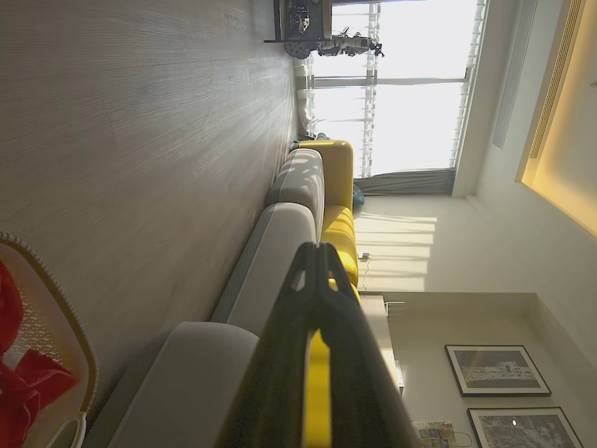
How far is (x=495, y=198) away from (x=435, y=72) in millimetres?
1696

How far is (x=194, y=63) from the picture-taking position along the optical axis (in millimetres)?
1036

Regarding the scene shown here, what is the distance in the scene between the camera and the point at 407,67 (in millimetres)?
3450

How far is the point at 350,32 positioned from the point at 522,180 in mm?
2348

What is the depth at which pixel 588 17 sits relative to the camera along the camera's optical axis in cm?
228.4

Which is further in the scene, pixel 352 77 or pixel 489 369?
pixel 352 77

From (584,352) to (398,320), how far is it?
4.434 feet

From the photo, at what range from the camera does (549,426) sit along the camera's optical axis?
178.7 cm

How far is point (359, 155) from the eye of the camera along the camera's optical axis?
3922mm

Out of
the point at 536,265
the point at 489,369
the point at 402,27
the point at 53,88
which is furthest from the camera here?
the point at 402,27

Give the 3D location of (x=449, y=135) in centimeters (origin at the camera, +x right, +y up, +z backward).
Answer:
(196.1, 114.6, -377.2)

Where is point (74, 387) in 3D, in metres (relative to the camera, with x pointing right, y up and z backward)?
(-0.306, -0.223, -0.434)

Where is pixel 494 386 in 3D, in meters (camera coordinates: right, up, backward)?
(1.377, -1.151, -2.032)

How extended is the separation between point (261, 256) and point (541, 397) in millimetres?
2214

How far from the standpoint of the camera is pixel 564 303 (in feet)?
7.746

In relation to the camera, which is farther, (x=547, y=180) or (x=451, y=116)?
(x=451, y=116)

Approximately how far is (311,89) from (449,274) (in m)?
2.495

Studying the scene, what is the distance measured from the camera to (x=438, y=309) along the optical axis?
2509 mm

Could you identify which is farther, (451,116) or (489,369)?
(451,116)

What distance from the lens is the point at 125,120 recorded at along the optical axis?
0.723 metres

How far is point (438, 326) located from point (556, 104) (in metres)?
2.482

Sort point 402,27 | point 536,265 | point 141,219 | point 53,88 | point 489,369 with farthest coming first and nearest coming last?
point 402,27
point 536,265
point 489,369
point 141,219
point 53,88

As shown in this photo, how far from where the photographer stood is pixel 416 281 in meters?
2.529
